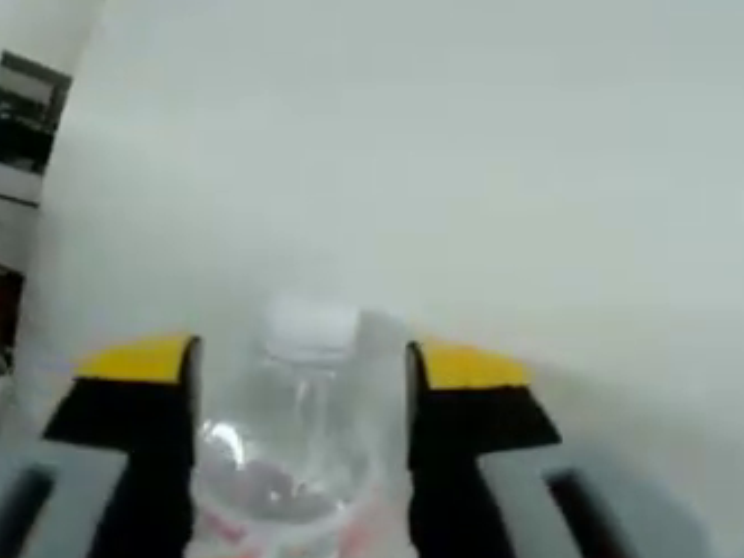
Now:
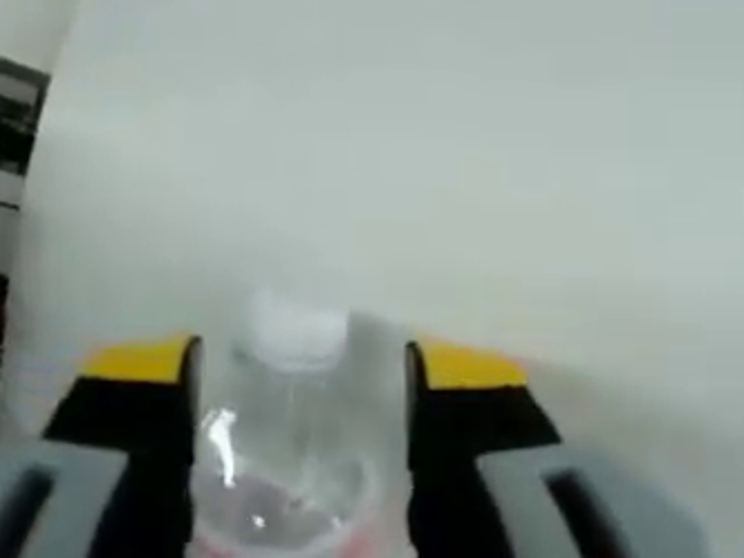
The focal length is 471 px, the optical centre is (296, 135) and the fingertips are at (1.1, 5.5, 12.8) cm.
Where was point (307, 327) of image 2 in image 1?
[319, 320]
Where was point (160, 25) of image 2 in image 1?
[185, 34]
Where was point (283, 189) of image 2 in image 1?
[301, 195]
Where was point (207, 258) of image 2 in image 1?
[226, 261]
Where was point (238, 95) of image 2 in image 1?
[260, 105]
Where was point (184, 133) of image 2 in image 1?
[207, 139]
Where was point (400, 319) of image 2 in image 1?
[406, 318]
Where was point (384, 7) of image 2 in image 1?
[400, 26]
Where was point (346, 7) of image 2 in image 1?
[364, 24]
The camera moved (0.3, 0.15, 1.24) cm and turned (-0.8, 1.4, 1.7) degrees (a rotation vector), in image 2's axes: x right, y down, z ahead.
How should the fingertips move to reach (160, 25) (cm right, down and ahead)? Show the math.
Match in image 1: (185, 34)
Lens distortion: small
Corrected for the turn = (185, 34) rotated by (0.8, -1.4, -1.7) degrees = (169, 30)
Shift in x = 169 − 160 = 9 px, too small to triangulate
Depth by eye ≈ 28.4 cm
Right of the camera ≈ -8.6 cm
Down from the camera ≈ -7.0 cm
Offset = (right, down, depth) − fingertips = (-8.6, -7.0, 28.4) − (1.1, 5.5, 12.8) = (-9.7, -12.5, 15.6) cm
Between the fingers? no
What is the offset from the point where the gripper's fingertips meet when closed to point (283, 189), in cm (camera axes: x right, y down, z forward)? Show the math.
Match in image 1: (301, 195)
Lens distortion: small
Corrected for the turn = (301, 195) rotated by (0.8, -1.4, -1.7) degrees = (291, 188)
Shift in x = 291 − 283 = 8 px, too small to triangulate
Depth by eye ≈ 18.3 cm
Right of the camera = (x − centre x) × depth ÷ focal length = (283 − 296) × 18.3 ÷ 471 = -0.5 cm
Down from the camera = (y − centre y) × depth ÷ focal length = (189 − 135) × 18.3 ÷ 471 = 2.1 cm
Offset = (right, down, depth) − fingertips = (-0.5, 2.1, 18.3) − (1.1, 5.5, 12.8) = (-1.6, -3.4, 5.5) cm
Between the fingers? no
